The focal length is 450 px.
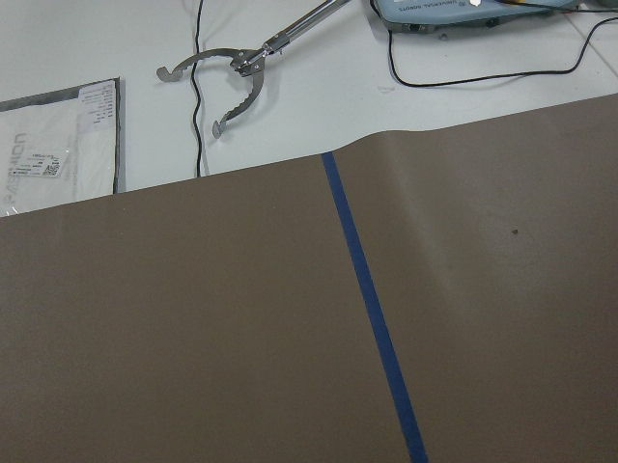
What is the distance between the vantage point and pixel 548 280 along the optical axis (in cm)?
32.3

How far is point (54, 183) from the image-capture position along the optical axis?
1.745ft

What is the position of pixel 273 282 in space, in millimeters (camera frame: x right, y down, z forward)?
(-27, 36, 337)

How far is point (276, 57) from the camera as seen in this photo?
24.78 inches

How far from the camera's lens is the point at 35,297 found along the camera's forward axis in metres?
0.344

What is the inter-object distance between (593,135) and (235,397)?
36.5 cm

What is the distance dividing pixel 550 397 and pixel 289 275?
19.0 cm

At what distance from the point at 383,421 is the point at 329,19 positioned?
1.904ft

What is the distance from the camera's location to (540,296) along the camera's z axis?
0.317 meters

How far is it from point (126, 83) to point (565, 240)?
568 mm

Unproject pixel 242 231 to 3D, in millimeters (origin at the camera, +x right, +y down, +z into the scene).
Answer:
(-54, -3, 361)

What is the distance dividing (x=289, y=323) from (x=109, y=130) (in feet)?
1.306

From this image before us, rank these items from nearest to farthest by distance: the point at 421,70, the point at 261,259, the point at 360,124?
the point at 261,259
the point at 360,124
the point at 421,70

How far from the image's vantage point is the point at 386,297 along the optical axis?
323 millimetres

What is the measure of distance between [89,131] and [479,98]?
1.630 feet

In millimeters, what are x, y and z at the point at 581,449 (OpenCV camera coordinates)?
(162, 128, 265)

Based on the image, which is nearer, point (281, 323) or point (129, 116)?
point (281, 323)

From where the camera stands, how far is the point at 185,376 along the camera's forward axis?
30.6 cm

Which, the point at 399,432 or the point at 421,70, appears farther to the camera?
the point at 421,70

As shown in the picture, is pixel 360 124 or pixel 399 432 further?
pixel 360 124

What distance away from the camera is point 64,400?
0.303 meters

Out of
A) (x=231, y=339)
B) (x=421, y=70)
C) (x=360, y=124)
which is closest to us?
(x=231, y=339)

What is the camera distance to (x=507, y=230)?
346mm
